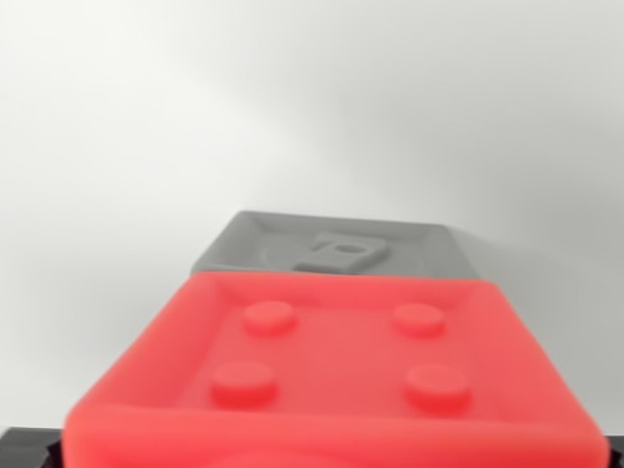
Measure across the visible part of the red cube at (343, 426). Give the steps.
Actual size ≈ 5.5 cm
Opposite edges: (66, 426), (595, 426)
Size in pixels = 595 - 66 = 529 px
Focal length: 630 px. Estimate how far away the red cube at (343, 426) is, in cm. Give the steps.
Distance = focal length × actual size / size in pixels = 630 × 5.5 / 529 = 6.6 cm
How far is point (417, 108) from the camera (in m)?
0.16
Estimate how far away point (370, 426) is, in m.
0.07
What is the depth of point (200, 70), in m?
0.16
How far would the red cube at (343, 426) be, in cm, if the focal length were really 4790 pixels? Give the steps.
Distance = focal length × actual size / size in pixels = 4790 × 5.5 / 529 = 49.8 cm
